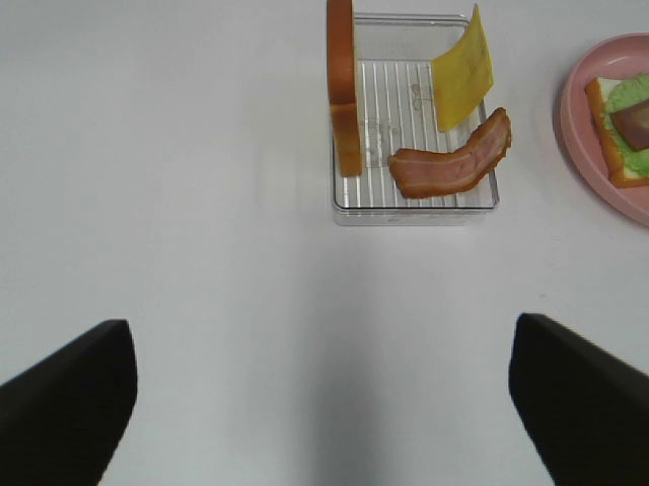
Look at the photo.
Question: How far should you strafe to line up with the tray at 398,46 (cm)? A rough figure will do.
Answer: right: 8cm

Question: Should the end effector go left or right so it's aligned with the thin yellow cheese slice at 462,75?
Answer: right

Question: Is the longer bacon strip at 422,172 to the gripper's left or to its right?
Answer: right

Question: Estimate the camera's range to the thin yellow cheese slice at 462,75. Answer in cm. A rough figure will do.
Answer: 46cm

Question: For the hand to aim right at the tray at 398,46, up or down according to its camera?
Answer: up

